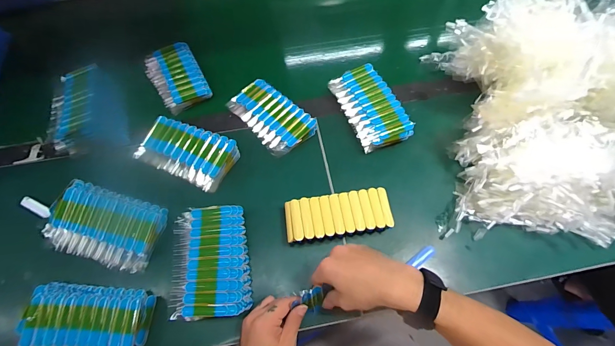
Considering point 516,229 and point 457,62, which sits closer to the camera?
point 516,229

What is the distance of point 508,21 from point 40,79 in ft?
4.00

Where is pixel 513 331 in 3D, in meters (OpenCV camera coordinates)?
(0.221, 0.170, 0.336)

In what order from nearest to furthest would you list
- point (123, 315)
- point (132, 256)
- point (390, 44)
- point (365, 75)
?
point (123, 315) → point (132, 256) → point (365, 75) → point (390, 44)

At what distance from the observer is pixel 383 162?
0.55 m

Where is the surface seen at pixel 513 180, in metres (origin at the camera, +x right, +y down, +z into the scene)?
(0.294, 0.011, 0.447)

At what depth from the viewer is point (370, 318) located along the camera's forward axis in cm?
67.8

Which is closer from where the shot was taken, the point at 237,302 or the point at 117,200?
the point at 237,302

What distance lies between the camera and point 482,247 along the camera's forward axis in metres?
0.49

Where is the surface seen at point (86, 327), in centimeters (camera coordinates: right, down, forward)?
(-29.3, 20.4, 41.5)

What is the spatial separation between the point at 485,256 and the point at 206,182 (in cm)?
45.9

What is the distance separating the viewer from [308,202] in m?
0.48

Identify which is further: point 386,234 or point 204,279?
point 386,234

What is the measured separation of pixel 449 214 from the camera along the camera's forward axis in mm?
507

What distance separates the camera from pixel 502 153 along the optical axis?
456 millimetres

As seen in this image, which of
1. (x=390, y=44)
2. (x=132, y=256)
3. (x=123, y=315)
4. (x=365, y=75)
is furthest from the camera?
(x=390, y=44)

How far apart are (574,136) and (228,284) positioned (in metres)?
0.55

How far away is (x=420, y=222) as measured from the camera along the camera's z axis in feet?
1.64

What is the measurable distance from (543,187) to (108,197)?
645mm

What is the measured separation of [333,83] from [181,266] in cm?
41.2

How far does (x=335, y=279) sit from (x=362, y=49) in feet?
7.03

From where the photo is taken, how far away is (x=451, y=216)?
0.51 meters

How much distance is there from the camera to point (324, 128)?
0.59 m
